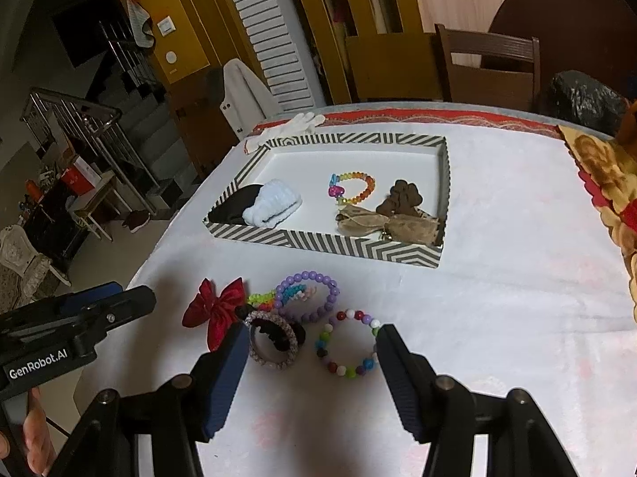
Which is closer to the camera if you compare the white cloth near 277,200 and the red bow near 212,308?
red bow
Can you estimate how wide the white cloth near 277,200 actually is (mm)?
50
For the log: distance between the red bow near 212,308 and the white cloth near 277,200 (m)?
0.16
